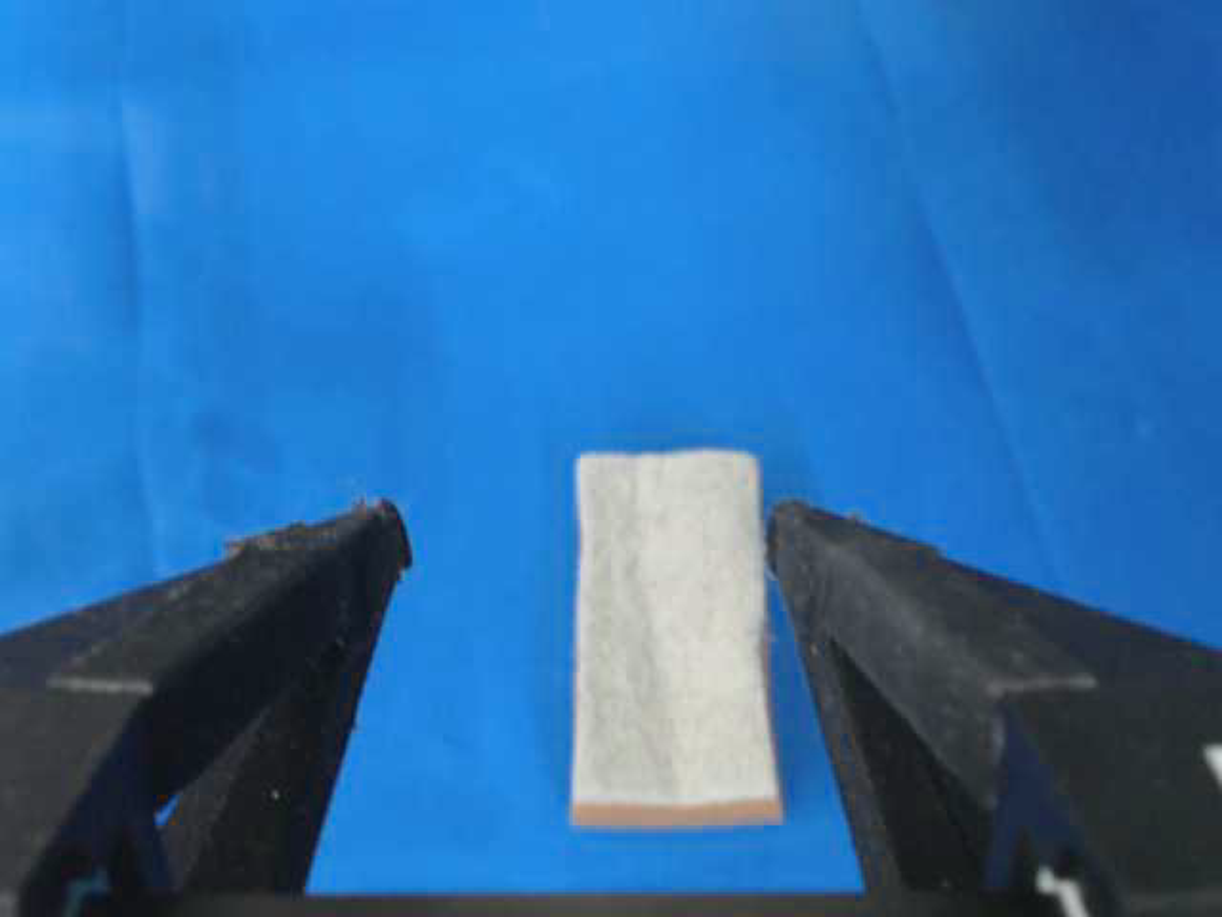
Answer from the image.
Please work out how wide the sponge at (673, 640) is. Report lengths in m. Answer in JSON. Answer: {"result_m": 0.053}
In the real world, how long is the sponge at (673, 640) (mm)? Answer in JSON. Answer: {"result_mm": 108}
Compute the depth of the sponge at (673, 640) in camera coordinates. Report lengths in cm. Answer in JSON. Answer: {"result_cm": 34.8}
